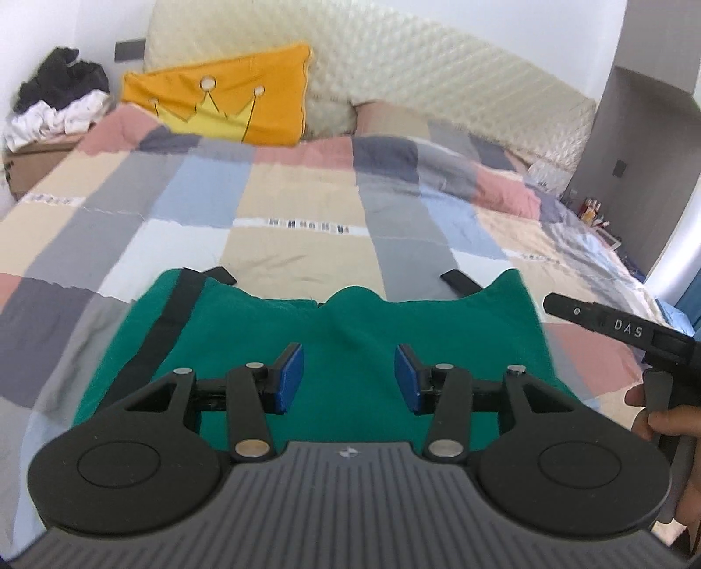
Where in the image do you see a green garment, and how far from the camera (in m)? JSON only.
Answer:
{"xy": [342, 324], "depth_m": 0.324}

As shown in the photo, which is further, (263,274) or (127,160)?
(127,160)

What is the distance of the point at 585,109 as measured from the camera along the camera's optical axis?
0.992 meters

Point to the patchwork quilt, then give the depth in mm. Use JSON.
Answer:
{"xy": [285, 206], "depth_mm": 615}

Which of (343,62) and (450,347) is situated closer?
(450,347)

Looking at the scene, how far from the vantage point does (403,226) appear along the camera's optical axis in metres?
0.650

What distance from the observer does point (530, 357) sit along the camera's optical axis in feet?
1.043

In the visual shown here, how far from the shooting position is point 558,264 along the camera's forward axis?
711 mm

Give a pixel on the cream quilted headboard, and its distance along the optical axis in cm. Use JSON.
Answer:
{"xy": [438, 79], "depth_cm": 95.9}

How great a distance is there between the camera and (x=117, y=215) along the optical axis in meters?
0.479

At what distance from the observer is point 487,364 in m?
0.313

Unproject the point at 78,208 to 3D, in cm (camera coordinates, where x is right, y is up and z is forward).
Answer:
(-51.7, 12.9, 46.0)

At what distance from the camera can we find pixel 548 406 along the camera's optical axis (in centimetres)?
7.6

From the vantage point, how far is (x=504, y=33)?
0.881 meters

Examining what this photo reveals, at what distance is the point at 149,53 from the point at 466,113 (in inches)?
46.33

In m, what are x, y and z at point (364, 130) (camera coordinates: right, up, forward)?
(0.049, 0.440, 0.930)

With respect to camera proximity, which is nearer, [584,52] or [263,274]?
[263,274]

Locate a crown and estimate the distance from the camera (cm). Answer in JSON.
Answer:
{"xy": [212, 121], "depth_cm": 79.7}

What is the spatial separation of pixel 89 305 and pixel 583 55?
5.812 ft

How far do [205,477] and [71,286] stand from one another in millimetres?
458

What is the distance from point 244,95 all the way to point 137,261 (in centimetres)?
65.0
